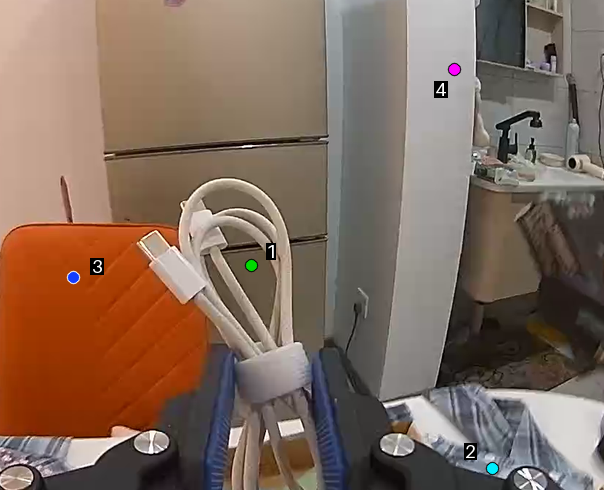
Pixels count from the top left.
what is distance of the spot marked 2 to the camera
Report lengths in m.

0.378 metres.

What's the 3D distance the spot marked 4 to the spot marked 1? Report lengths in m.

0.785 metres.

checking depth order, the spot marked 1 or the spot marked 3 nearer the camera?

The spot marked 3.

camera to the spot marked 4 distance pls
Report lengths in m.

1.146 metres.

